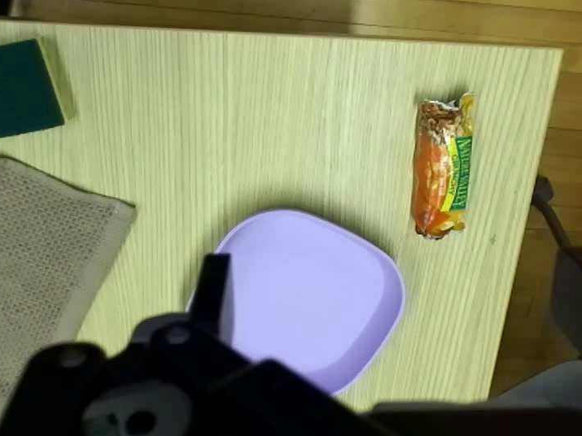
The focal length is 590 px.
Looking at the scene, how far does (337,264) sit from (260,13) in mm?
749

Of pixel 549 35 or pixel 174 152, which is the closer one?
pixel 174 152

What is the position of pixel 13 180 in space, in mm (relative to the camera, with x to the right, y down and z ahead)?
(-239, -32, 506)

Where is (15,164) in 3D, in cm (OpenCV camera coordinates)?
(-23.4, -4.5, 50.0)

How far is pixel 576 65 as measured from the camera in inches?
48.31

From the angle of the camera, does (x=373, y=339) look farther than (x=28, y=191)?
Yes

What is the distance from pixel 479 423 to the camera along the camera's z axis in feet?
0.300

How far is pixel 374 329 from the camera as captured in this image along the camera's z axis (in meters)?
0.575

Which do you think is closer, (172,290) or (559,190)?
(172,290)

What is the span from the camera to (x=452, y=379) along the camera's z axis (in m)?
0.621

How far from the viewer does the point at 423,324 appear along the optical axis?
1.944ft

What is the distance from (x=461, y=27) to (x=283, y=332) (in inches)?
33.52

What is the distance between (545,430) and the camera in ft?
0.294

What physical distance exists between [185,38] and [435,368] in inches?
15.90

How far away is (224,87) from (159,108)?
0.057 meters

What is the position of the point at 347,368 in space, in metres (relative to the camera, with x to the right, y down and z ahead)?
(0.055, 0.148, 0.587)

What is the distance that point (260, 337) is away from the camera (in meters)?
0.583

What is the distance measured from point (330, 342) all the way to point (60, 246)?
27.1 centimetres

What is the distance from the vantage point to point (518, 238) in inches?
22.09

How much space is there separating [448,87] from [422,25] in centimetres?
74.2

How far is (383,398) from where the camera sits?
625 mm

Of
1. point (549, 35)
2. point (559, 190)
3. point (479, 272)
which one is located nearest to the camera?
point (479, 272)

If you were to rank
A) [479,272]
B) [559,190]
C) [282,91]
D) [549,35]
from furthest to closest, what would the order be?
[559,190] → [549,35] → [479,272] → [282,91]
